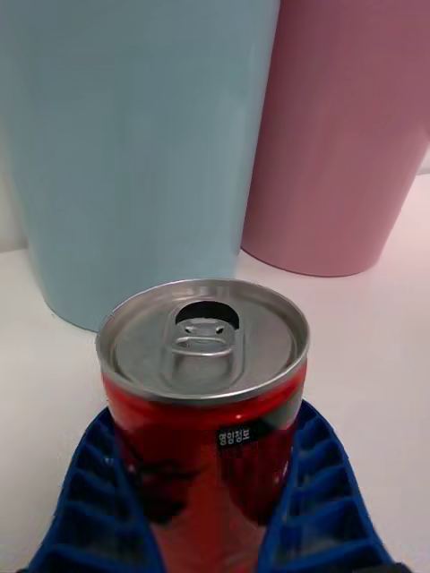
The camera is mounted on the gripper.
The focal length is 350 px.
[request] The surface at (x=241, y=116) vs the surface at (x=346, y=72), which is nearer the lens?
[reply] the surface at (x=241, y=116)
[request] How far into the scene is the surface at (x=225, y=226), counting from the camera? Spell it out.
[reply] eight inches
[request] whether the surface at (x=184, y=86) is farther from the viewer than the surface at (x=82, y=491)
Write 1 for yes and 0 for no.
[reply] 1
